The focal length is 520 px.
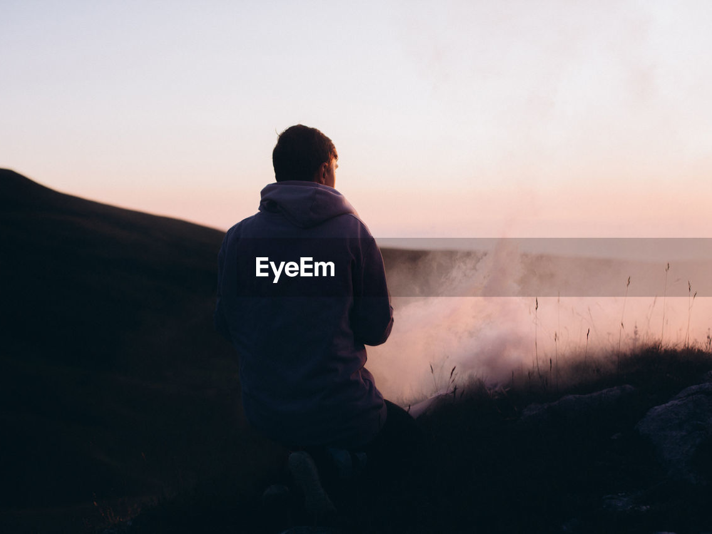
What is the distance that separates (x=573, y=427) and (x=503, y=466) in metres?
0.76

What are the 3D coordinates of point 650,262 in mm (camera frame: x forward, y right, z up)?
(11652, 6673, 98)

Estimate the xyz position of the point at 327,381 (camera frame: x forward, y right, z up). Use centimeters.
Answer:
(271, -15, -60)

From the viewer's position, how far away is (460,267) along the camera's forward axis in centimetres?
982

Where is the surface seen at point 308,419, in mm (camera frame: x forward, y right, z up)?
(2752, -254, -812)

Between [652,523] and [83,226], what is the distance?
25680 mm

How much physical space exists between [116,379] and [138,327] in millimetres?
3343

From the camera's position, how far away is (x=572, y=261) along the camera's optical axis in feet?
46.1

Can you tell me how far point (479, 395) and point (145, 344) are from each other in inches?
543

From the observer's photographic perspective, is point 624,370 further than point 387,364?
No

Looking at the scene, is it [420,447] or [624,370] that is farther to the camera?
[624,370]

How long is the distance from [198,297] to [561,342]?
16.7 metres

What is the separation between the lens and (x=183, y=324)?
59.7 feet

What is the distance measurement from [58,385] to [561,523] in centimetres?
1279

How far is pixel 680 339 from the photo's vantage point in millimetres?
5888

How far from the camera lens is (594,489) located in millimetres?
3152

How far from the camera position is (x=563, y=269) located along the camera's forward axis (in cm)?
1290

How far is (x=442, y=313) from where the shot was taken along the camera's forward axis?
10387 millimetres

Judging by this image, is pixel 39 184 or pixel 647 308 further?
pixel 39 184

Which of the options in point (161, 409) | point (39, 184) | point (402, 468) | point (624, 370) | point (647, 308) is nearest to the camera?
point (402, 468)

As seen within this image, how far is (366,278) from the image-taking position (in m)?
2.92

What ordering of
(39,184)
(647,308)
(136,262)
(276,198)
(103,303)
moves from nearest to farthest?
(276,198)
(647,308)
(103,303)
(136,262)
(39,184)

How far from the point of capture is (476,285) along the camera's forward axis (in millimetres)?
9652
